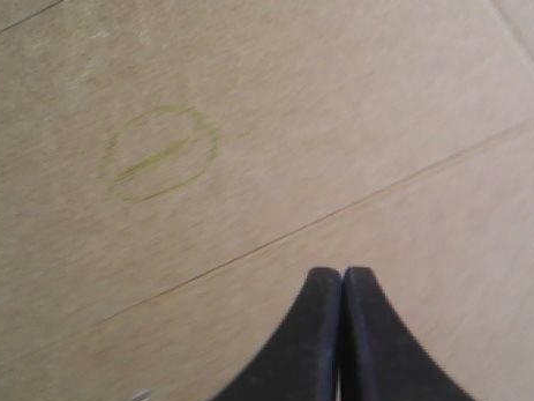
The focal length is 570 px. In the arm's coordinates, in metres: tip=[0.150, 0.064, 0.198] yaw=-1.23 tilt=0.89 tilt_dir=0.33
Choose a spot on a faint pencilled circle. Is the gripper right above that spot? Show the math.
Faint pencilled circle: at (164, 153)
Where the gripper would land: (330, 399)
Gap right in the image ~ -0.088 m
Gap up in the image ~ 0.116 m
Image right, in the arm's axes = (cos(yaw), sin(yaw)) = (cos(-1.23), sin(-1.23)) = (0.334, -0.942)
Image up, in the arm's axes = (-sin(yaw), cos(yaw)) = (0.942, 0.334)
Move = gap right * image right + gap up * image up = -0.088 * (0.334, -0.942) + 0.116 * (0.942, 0.334) = (0.080, 0.122) m
New position = tip + move = (0.150, 0.064) + (0.080, 0.122) = (0.230, 0.186) m
Distance to move = sqrt(0.080**2 + 0.122**2) = 0.146 m
Lined up (within 0.02 m)? 0.146 >= 0.02, so no
